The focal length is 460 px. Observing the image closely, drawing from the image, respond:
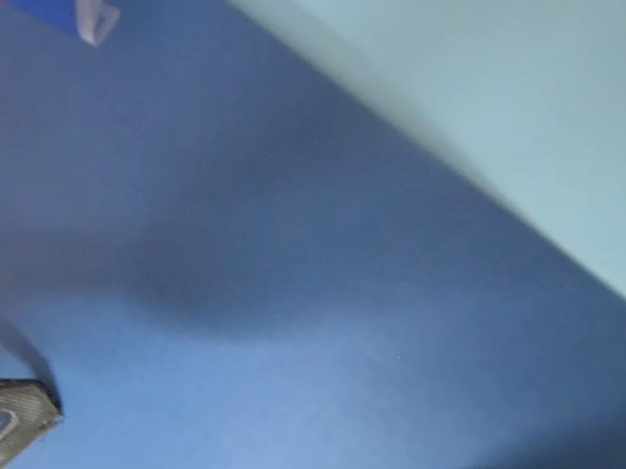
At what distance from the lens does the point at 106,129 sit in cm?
11.5

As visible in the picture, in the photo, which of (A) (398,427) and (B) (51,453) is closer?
(A) (398,427)

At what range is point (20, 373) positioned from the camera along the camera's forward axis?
0.163m

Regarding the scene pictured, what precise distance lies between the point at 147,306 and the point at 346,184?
2.65 inches

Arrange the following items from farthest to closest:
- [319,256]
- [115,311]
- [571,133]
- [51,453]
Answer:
1. [51,453]
2. [115,311]
3. [319,256]
4. [571,133]

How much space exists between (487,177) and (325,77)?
3.4 centimetres

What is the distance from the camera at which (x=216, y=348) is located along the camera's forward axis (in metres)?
0.117

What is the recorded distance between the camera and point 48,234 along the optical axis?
5.28 inches

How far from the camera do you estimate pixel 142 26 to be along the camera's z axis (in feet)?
0.340

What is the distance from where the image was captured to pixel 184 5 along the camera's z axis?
98mm

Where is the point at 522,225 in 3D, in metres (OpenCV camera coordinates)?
(0.034, -0.001, 0.085)

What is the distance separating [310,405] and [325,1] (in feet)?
0.267

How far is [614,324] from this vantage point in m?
0.083

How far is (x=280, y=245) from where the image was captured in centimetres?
10.3

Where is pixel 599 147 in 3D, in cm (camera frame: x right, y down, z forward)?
(4.2, -1.2, 7.9)

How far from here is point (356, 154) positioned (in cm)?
9.2

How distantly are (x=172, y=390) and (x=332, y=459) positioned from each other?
0.165ft

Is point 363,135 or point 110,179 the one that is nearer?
point 363,135

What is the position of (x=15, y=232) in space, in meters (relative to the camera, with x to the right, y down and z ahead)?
(-0.102, -0.001, 0.142)

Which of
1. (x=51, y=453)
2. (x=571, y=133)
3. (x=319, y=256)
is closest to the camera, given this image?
(x=571, y=133)

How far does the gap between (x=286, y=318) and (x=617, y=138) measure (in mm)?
66

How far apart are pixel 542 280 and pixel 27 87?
0.134 meters

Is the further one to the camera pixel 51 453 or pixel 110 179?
pixel 51 453
